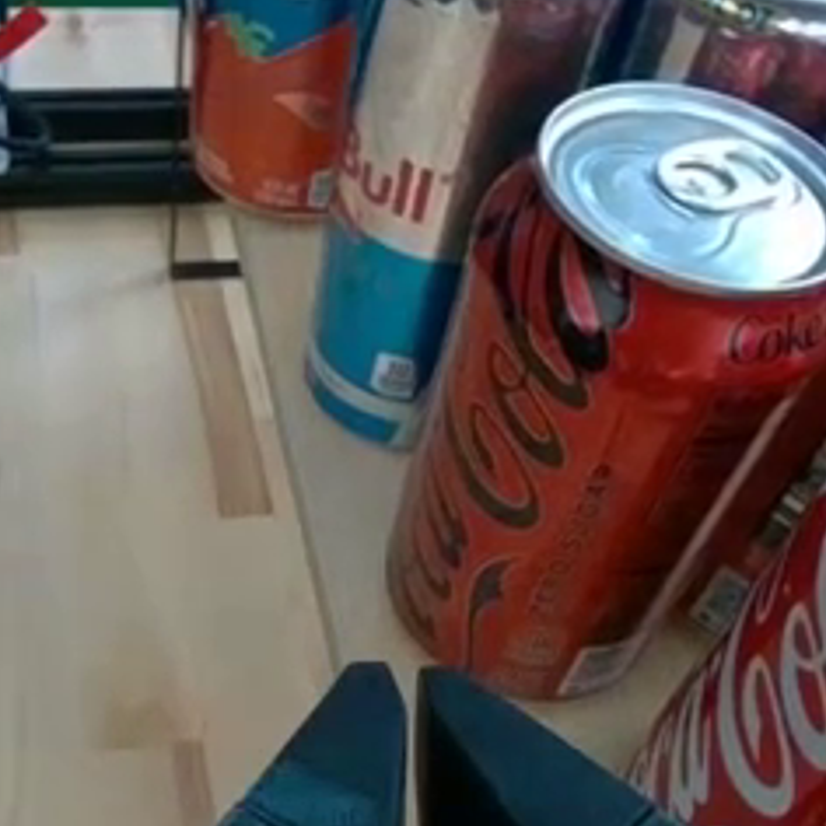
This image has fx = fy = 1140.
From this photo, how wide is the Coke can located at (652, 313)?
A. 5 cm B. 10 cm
A
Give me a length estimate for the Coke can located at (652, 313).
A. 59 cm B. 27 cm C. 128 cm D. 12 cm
D
